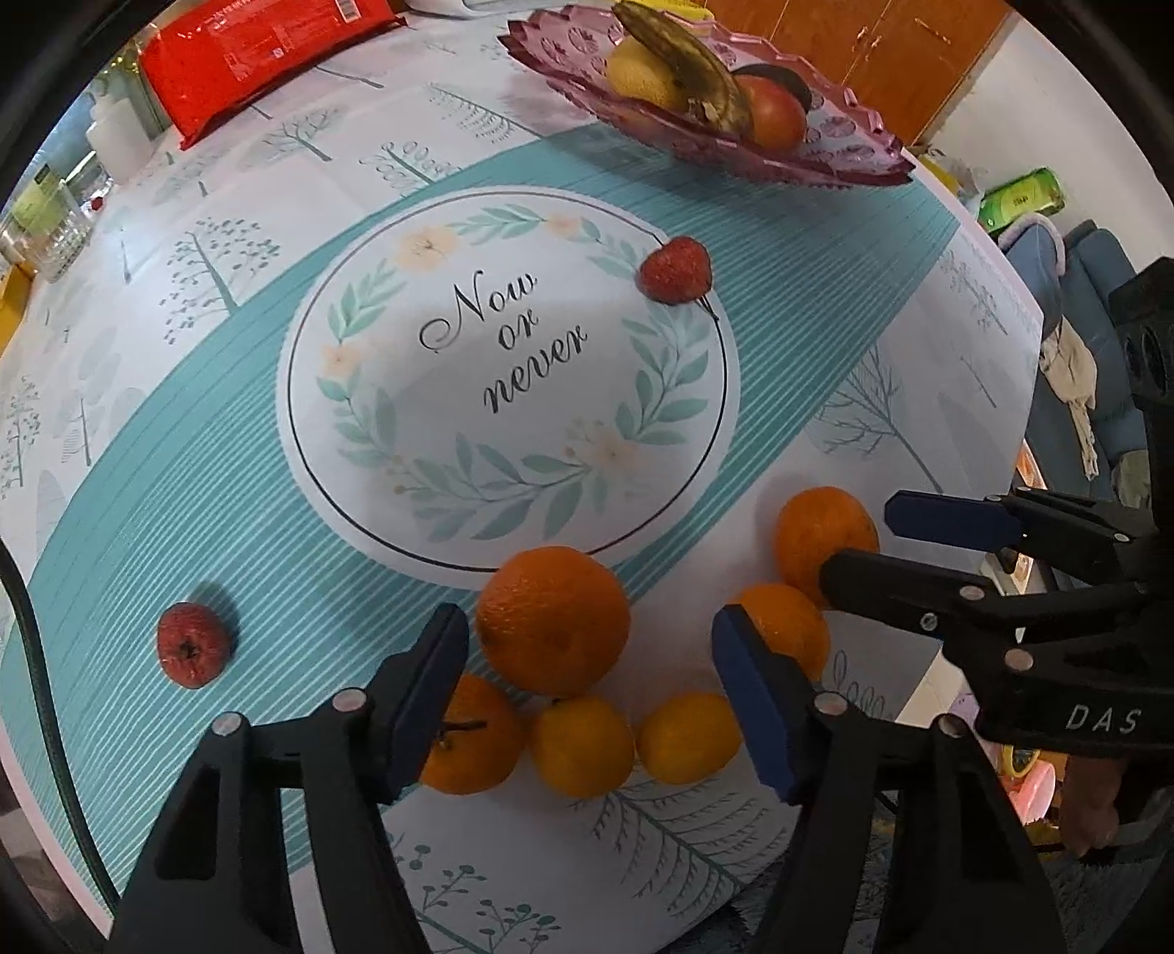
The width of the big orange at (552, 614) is 4.1 cm.
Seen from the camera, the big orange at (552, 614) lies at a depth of 11.2 cm.
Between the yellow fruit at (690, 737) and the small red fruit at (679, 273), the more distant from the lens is the small red fruit.
